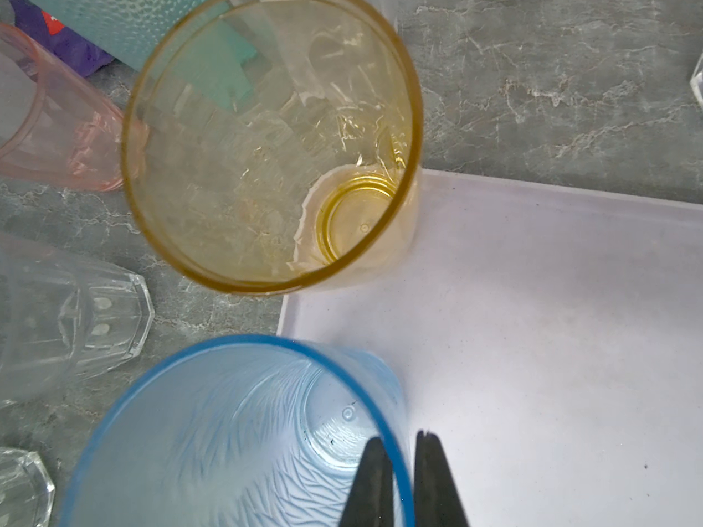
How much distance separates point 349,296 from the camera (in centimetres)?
23.5

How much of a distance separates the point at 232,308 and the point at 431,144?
16.2cm

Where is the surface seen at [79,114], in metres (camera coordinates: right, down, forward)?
(-0.151, -0.080, 0.228)

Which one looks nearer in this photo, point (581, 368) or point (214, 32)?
point (214, 32)

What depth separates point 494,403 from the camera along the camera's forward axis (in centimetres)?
20.8

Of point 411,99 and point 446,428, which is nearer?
point 411,99

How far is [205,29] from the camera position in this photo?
0.362 feet

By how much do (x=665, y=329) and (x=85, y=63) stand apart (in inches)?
16.45

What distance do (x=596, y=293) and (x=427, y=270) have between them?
0.323 feet

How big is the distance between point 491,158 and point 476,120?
2.5cm

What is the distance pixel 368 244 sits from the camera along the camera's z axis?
0.09 m

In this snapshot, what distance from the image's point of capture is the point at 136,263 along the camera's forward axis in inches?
10.86

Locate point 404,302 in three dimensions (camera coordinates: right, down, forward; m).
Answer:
(0.034, 0.022, 0.226)

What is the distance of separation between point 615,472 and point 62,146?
0.34m

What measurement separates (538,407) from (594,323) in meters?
0.06

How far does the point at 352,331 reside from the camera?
0.763ft

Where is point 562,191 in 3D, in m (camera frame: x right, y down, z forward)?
(0.122, -0.039, 0.198)

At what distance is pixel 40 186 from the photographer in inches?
11.83

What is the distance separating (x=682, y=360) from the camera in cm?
18.5

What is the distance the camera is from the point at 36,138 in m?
0.21
